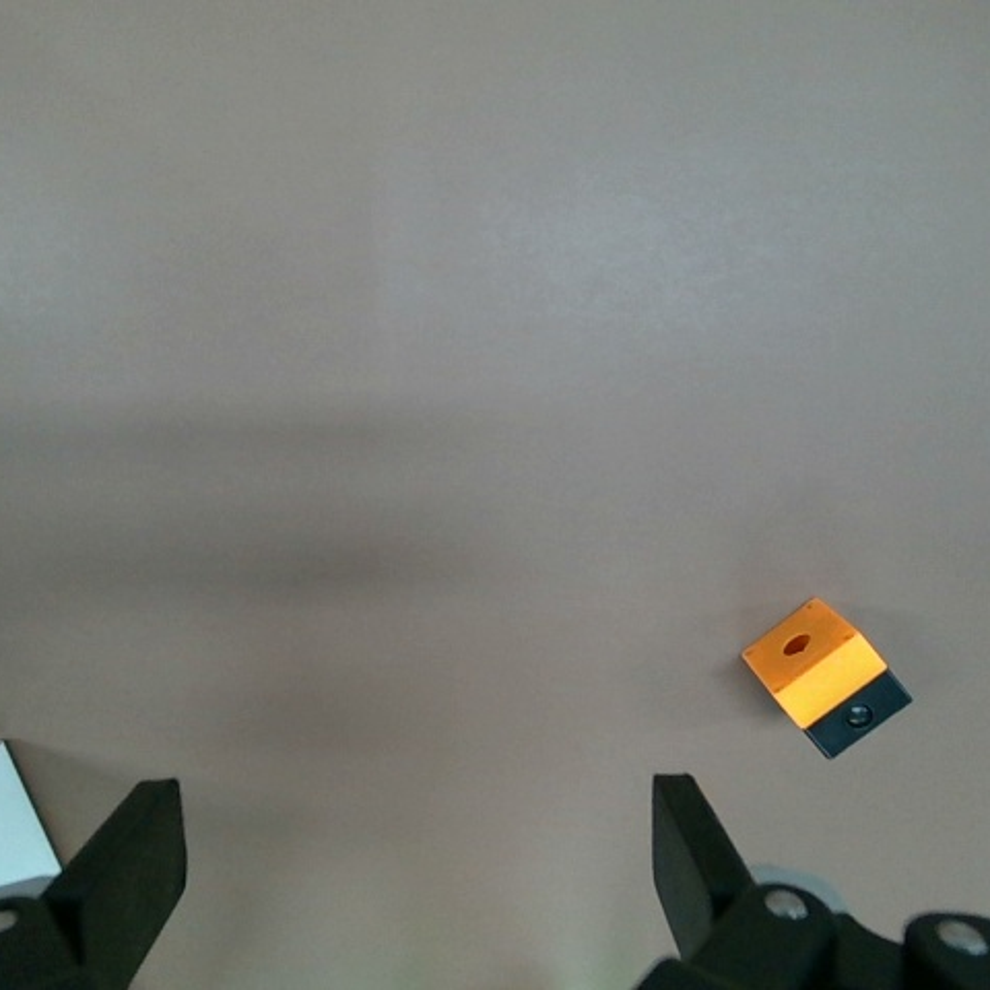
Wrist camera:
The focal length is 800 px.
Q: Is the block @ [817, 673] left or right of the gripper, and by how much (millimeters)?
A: right by 248 millimeters
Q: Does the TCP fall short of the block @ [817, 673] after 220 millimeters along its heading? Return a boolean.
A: true
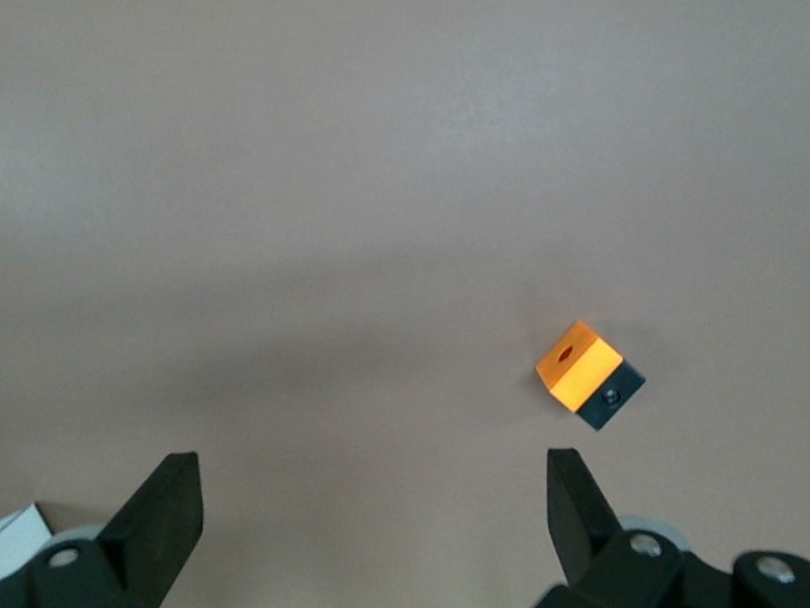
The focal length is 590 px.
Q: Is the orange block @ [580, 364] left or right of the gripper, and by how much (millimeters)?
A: right by 176 millimeters
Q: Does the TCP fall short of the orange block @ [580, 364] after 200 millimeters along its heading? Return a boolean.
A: true
